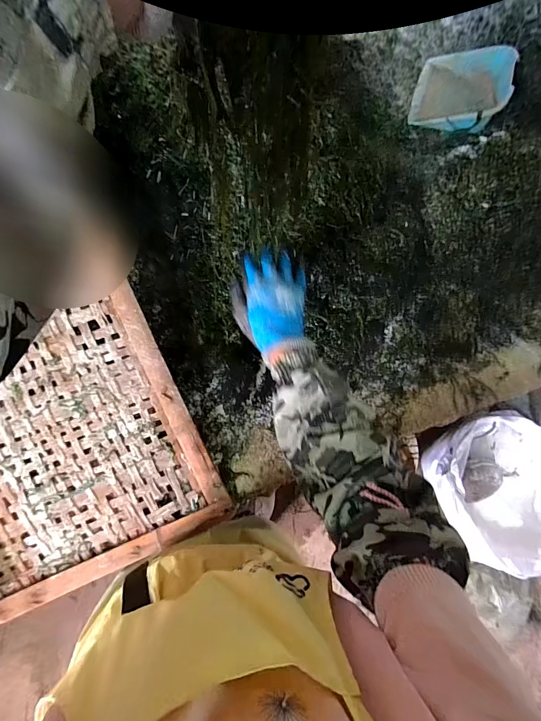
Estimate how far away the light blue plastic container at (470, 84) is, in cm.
84.6
